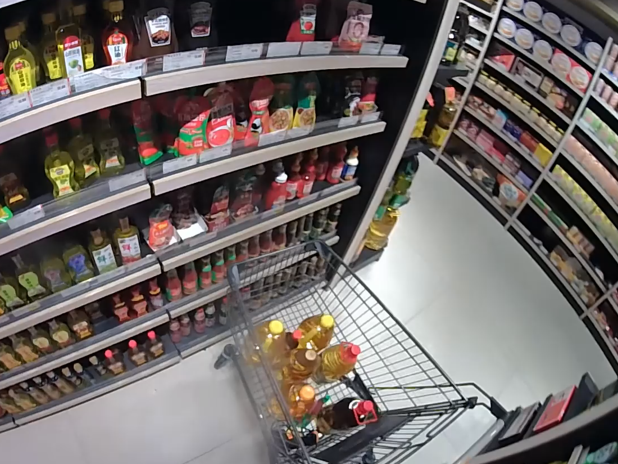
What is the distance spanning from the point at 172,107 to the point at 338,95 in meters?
0.629

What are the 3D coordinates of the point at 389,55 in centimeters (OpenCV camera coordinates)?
(28.9, -58.0, 102.6)

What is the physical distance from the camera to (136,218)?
955 mm

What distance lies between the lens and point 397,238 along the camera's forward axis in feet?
8.794

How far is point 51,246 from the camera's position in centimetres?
73.2

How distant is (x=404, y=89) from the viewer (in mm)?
1176

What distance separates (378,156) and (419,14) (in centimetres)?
61.2

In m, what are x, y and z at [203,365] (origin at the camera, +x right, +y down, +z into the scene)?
(-0.508, 0.668, 1.579)

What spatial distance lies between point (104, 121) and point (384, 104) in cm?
99.5

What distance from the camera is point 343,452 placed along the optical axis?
82.9cm

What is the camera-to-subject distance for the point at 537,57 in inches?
99.41

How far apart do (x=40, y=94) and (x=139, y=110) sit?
28.9 cm

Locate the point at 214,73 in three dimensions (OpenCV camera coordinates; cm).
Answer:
(-19.5, -35.4, 68.7)

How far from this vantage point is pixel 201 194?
3.525 feet

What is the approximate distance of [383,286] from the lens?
2.508 m

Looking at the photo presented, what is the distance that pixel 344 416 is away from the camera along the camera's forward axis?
3.235ft

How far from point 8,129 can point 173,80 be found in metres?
0.345
